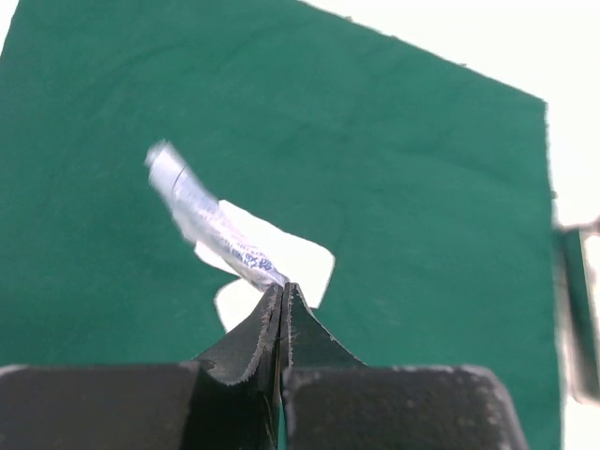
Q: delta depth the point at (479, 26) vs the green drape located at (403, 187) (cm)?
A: 8 cm.
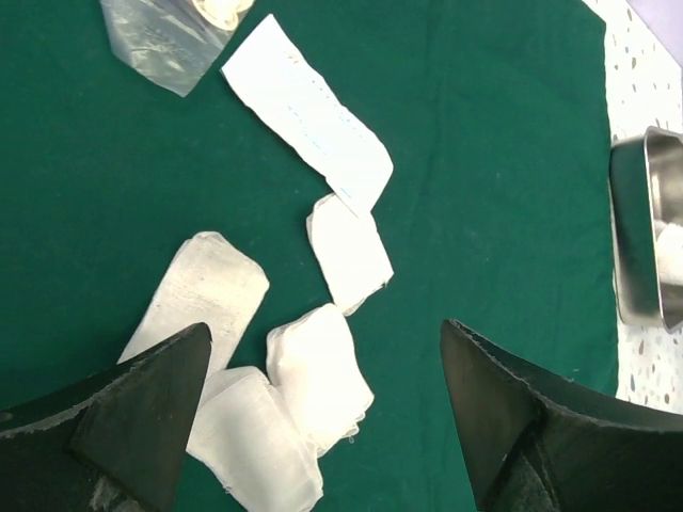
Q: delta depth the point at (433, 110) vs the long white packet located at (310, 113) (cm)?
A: 7 cm.
